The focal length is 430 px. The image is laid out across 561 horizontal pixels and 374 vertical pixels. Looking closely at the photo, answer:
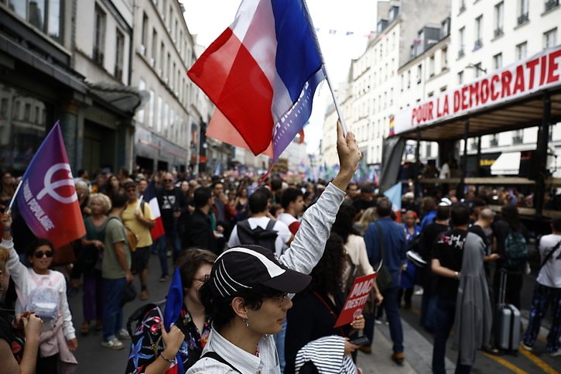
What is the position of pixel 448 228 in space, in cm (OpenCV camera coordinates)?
(206, 50, 522)

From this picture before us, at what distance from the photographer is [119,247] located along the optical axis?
4.77 metres

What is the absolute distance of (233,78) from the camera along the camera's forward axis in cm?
246

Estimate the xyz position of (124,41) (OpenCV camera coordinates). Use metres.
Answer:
(-6.22, -5.82, 17.02)

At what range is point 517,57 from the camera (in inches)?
956

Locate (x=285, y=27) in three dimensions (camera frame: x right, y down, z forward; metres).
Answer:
(0.03, -0.94, 2.51)

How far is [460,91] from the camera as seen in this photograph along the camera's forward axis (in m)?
8.05

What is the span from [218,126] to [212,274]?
150 cm

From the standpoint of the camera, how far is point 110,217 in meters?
5.00

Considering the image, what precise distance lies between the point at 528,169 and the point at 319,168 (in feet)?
73.4

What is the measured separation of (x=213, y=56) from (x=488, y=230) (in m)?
5.54

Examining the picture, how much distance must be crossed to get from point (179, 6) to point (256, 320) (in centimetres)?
3093

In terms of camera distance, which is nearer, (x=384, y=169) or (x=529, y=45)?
(x=384, y=169)

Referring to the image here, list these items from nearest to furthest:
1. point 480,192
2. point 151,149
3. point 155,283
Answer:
point 155,283 → point 480,192 → point 151,149

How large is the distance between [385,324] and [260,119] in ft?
14.6

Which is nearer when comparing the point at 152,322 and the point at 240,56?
the point at 152,322

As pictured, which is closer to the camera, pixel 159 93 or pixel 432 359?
pixel 432 359

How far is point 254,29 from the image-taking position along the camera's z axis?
2471 millimetres

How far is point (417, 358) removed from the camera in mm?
4863

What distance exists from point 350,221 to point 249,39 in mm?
2014

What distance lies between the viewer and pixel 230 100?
8.06 ft

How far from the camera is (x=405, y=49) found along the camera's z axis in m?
40.6

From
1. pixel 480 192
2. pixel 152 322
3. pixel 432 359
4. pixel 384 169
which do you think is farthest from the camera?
pixel 384 169
